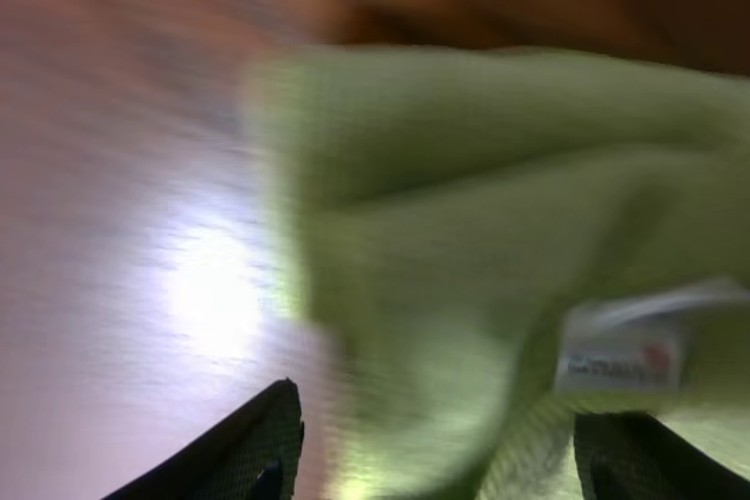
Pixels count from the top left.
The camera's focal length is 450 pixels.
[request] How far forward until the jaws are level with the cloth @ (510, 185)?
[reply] Counting only the direction the gripper points, the cloth @ (510, 185) is ahead of the jaw tips by 26 millimetres.
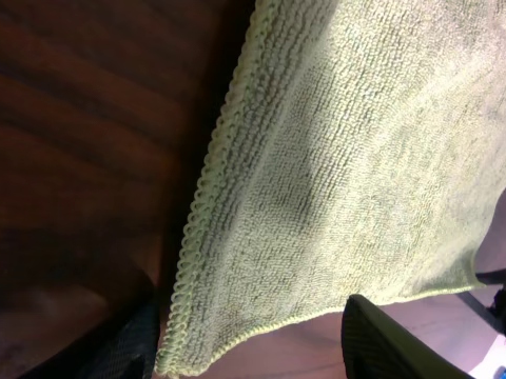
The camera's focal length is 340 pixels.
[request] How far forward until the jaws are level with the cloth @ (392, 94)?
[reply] Counting only the direction the gripper points, the cloth @ (392, 94) is ahead of the jaw tips by 53 millimetres.
